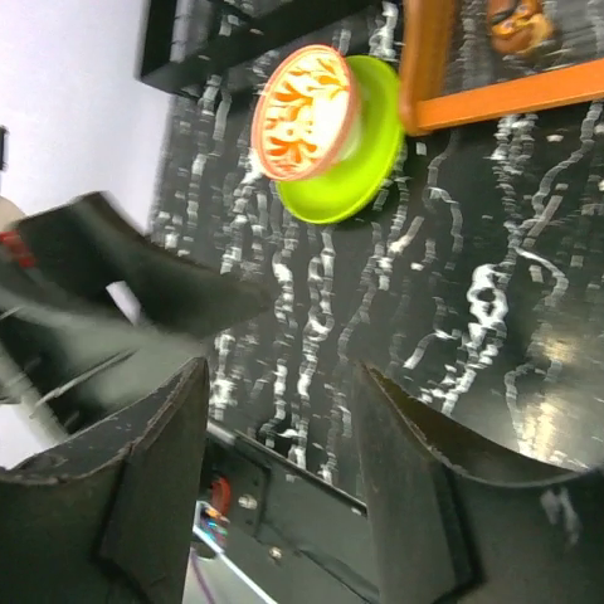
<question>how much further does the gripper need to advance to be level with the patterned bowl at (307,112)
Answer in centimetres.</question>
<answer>roughly 35.2 cm</answer>
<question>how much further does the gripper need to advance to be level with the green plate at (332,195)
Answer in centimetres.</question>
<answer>roughly 28.5 cm</answer>
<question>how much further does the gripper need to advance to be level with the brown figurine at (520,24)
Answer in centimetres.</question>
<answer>roughly 22.7 cm</answer>
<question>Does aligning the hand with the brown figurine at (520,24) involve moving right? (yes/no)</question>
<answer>yes</answer>
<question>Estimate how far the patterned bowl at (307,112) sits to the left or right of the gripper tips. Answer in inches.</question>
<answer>right by 0.9 in</answer>
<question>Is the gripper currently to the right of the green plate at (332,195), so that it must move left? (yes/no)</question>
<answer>no</answer>
